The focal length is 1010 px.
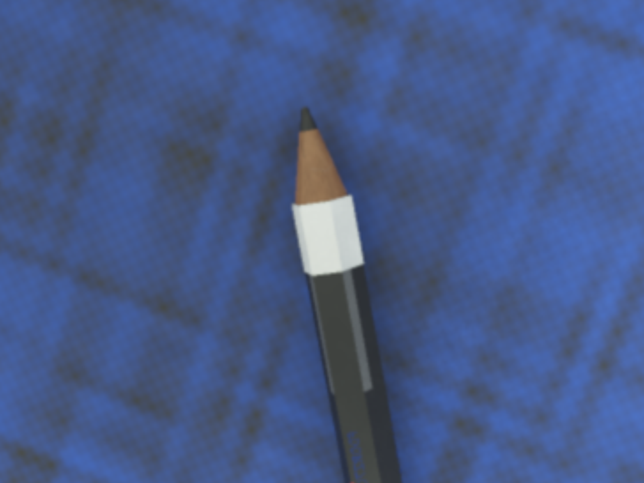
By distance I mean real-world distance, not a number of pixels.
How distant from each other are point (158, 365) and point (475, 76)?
69 mm

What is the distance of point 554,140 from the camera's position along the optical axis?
143 millimetres

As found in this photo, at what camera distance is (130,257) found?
0.536 ft

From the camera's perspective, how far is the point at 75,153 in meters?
0.16

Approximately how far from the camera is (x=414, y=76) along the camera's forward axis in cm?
14.6

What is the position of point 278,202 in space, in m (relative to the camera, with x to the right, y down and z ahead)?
(-0.007, -0.006, 0.155)

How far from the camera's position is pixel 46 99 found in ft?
0.53

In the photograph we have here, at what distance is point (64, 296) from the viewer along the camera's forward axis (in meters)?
0.17

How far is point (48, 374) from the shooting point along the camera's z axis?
0.562 feet

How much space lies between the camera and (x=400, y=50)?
0.15m

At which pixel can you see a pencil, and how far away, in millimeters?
[361,418], 149 millimeters

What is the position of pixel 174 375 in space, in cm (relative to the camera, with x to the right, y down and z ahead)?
(-2.4, 2.2, 16.6)

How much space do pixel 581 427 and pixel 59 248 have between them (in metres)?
0.09
